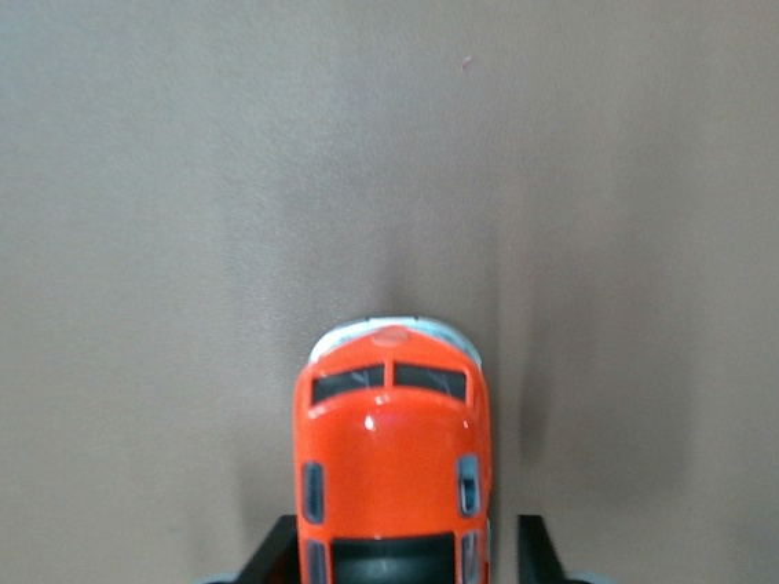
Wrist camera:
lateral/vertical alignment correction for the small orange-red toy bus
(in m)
That's 0.001 meters to the left and 0.039 meters up.
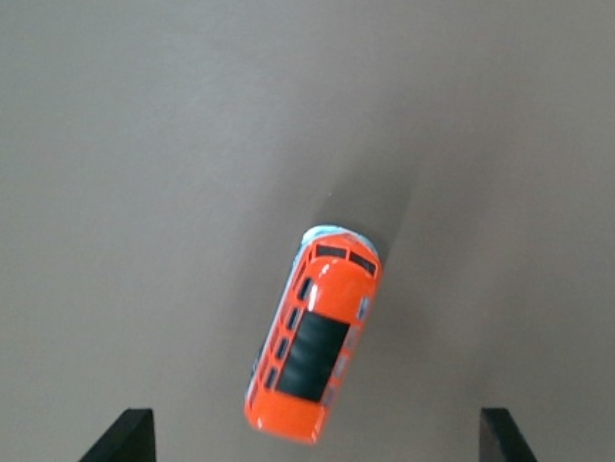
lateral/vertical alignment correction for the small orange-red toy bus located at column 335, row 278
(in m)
That's 0.000 meters to the right and 0.012 meters up.
